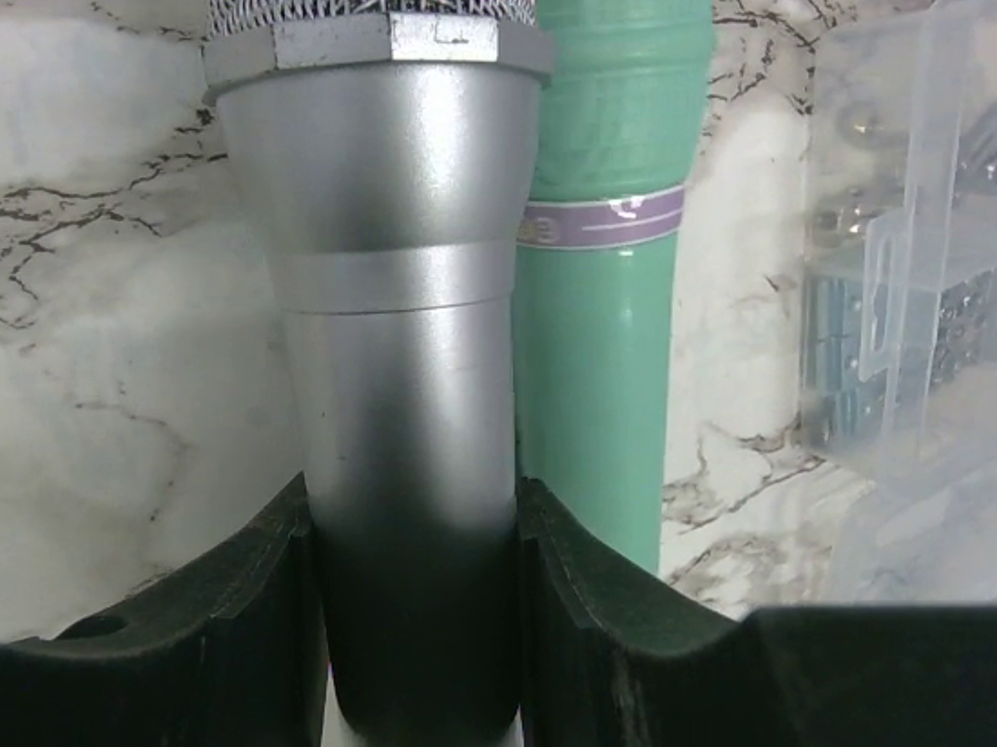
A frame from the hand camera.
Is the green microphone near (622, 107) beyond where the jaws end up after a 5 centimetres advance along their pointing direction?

no

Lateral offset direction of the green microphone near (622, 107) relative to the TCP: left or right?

right

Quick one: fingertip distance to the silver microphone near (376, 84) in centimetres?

8.8 centimetres

